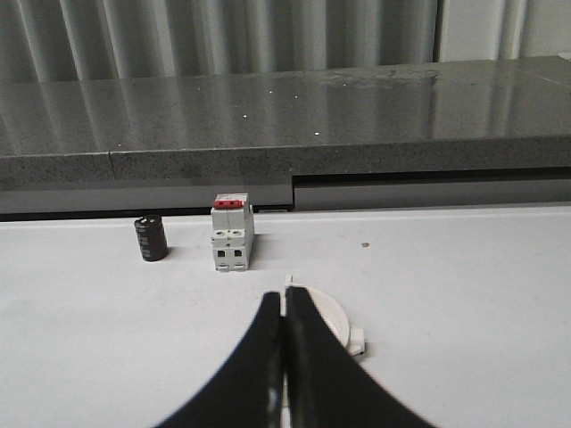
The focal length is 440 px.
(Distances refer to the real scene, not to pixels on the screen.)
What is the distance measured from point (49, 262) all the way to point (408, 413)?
0.53 metres

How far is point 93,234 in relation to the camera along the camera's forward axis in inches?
22.33

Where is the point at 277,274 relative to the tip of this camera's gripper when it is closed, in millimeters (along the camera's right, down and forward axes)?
(-9, 42, 345)

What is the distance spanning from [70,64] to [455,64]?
946mm

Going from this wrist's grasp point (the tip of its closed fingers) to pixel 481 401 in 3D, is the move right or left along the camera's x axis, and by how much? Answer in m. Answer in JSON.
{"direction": "right", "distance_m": 0.134}

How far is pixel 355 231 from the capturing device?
53.2 cm

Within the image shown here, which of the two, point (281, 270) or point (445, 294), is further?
point (281, 270)

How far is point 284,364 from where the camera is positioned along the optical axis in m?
0.09

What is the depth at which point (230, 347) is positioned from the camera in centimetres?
37.0

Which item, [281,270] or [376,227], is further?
[376,227]

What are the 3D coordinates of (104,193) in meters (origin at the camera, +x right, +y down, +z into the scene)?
(-0.240, -0.014, 0.596)

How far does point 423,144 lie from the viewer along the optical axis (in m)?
0.53

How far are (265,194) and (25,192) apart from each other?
328 millimetres

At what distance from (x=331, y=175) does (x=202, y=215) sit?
0.603ft

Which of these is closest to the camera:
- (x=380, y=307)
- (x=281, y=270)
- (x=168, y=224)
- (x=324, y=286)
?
(x=380, y=307)

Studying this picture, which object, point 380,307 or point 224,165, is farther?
point 224,165

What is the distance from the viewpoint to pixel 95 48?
1.10 meters

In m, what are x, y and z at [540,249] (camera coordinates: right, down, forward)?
(0.274, 0.049, 0.472)

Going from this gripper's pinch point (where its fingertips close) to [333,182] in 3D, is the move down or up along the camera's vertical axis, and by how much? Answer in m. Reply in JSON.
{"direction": "up", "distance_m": 0.060}

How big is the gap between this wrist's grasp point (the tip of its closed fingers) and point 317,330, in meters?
0.03

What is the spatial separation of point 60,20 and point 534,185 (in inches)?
43.16

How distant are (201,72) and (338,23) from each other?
1.185ft

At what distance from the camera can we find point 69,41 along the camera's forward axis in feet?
3.67

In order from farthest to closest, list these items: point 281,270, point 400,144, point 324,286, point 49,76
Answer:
point 49,76, point 400,144, point 281,270, point 324,286

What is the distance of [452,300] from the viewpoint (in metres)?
0.41

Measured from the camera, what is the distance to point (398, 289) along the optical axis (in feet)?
1.40

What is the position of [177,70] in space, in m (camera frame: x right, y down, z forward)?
(-0.260, -0.327, 1.086)
